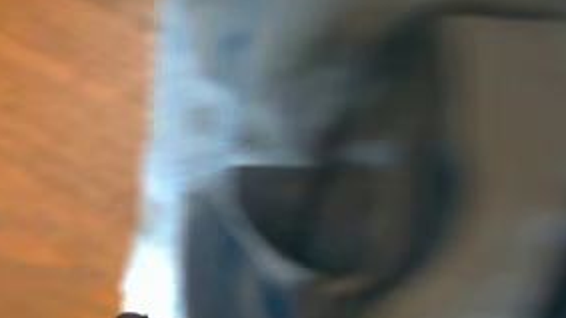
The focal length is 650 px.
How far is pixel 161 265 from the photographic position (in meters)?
0.15

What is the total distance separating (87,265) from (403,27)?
0.355 feet

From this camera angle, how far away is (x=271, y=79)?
0.10 meters

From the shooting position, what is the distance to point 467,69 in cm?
9.5

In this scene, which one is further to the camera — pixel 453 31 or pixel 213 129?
pixel 213 129

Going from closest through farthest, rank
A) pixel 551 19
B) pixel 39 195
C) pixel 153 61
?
1. pixel 551 19
2. pixel 153 61
3. pixel 39 195

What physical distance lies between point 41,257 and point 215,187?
7.4 cm

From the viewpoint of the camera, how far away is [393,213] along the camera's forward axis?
0.11 metres

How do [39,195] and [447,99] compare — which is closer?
[447,99]

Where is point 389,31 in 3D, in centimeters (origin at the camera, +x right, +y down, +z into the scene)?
(1.4, -1.8, 9.5)

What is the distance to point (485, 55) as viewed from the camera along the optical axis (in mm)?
94

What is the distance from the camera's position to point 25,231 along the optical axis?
0.16 metres

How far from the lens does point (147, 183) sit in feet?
0.44

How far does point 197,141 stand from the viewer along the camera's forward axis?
11.8cm

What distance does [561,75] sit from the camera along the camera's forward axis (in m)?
0.09

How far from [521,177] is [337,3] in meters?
0.04

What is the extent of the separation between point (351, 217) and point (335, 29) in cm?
3.4

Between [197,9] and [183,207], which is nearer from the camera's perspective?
[197,9]

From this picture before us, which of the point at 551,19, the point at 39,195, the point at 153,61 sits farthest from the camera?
the point at 39,195

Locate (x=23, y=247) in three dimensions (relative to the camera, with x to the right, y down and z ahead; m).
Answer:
(-0.070, 0.024, 0.169)

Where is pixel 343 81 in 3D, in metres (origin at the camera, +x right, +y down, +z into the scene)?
(0.009, -0.012, 0.101)

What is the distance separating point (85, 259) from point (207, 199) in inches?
2.23
